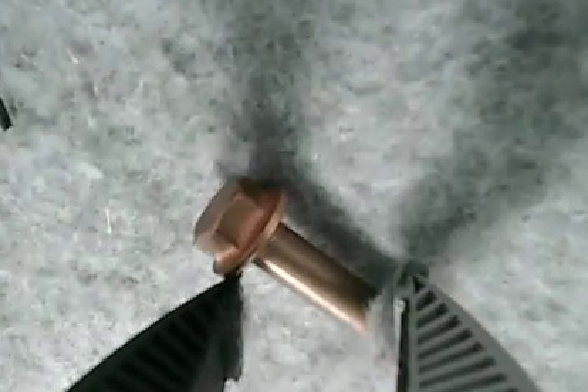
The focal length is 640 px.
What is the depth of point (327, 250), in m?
0.125
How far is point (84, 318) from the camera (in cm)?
15.8
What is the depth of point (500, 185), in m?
0.108
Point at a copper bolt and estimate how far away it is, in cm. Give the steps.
Position in the image: (280, 254)
Edges: (204, 212), (354, 273)
Size in the image = √((354 - 204)² + (273 - 212)²) = 162 px
True size ≈ 3.2 cm
Distance = focal length · true size / size in the image = 640 · 3.2 / 162 = 12.6 cm
